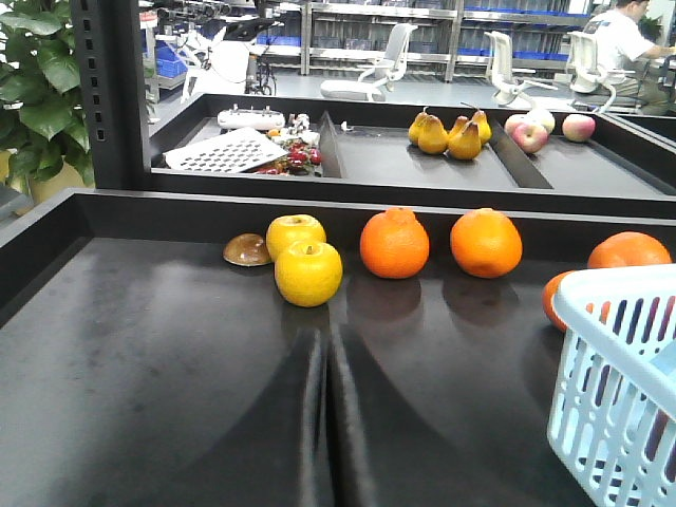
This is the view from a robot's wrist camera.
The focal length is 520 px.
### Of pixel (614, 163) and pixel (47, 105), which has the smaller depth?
Pixel (614, 163)

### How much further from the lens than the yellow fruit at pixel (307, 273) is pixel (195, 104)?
79.6 centimeters

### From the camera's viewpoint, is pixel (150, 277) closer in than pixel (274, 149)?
Yep

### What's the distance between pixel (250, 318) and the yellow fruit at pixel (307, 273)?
8.6 centimeters

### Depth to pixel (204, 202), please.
77.1 centimeters

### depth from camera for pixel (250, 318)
61.8 centimeters

